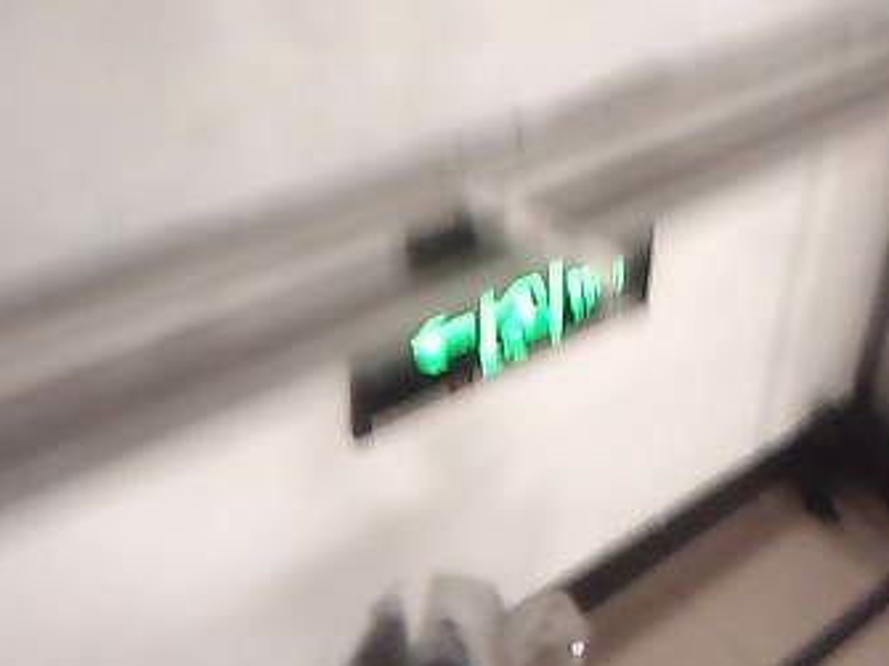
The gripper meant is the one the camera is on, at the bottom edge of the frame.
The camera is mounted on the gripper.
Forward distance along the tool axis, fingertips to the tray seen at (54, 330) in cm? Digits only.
31.7
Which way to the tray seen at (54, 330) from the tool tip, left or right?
left
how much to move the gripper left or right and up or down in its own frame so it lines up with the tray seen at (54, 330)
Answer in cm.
left 17.8, then down 20.3
